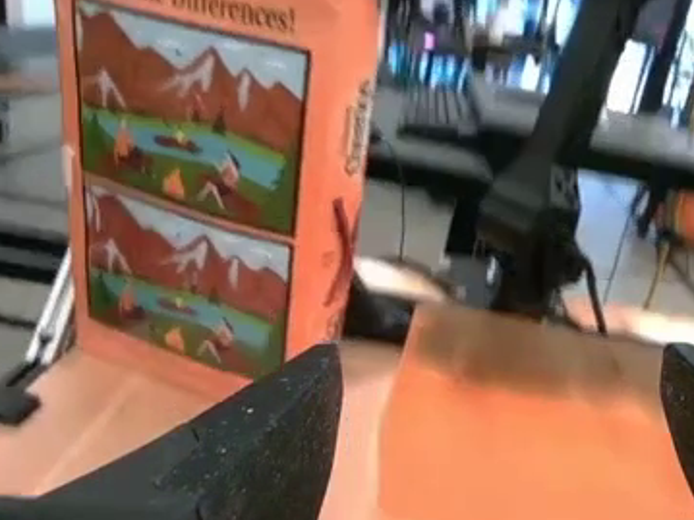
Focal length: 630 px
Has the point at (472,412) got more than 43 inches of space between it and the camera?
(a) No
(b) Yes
(a)
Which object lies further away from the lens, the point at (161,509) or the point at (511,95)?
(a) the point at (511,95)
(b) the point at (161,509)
(a)
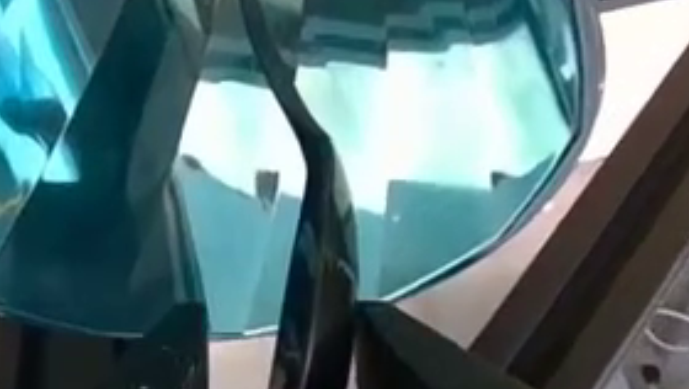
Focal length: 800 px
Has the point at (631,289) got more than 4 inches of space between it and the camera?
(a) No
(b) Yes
(b)
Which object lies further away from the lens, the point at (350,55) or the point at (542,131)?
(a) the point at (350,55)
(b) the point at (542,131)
(a)
